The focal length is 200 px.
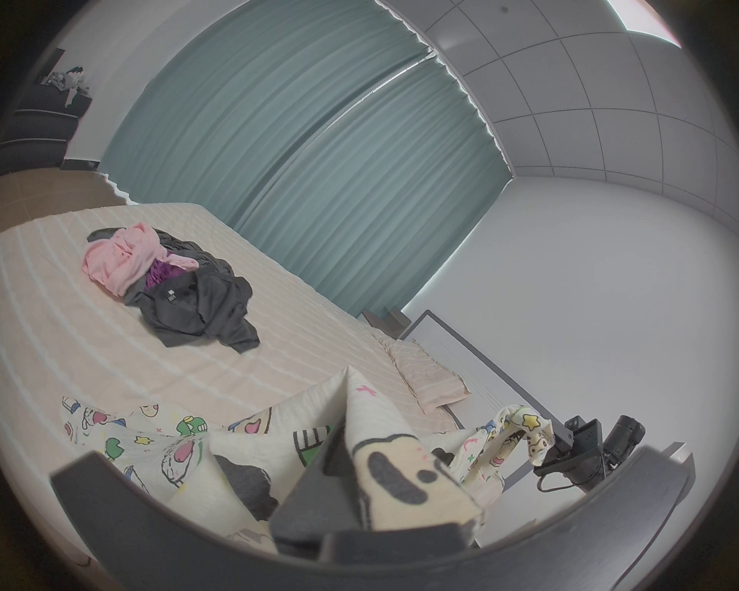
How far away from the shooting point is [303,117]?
1.13 metres

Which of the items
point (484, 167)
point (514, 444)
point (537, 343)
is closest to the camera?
point (514, 444)

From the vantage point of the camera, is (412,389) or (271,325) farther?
(412,389)

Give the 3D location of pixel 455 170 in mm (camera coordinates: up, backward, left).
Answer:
(1253, -1677, -866)

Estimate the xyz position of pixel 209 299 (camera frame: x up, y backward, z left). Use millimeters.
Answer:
(-7, -395, 379)

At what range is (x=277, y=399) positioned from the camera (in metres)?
0.41

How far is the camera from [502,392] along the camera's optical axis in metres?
0.99

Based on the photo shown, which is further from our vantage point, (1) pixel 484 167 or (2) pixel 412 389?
(1) pixel 484 167

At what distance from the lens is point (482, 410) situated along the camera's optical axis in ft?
3.33

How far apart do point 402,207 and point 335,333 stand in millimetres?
1276

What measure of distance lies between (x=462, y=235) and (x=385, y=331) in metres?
1.33

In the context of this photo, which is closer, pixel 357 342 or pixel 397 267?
pixel 357 342

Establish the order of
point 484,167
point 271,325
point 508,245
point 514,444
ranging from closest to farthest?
point 514,444 → point 271,325 → point 508,245 → point 484,167

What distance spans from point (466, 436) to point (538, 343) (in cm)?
128.1

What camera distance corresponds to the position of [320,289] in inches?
68.62

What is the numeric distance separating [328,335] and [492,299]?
1278 mm

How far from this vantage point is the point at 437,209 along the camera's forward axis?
179.0 centimetres

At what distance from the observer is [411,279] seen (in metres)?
2.04

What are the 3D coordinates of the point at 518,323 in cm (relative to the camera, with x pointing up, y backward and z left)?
(-18.8, -116.4, -103.3)

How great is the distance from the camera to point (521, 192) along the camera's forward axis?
1.72 meters

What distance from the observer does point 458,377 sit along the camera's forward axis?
125.0 cm

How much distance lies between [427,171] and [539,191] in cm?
127.1

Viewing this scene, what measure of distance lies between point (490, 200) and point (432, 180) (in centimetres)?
86.7
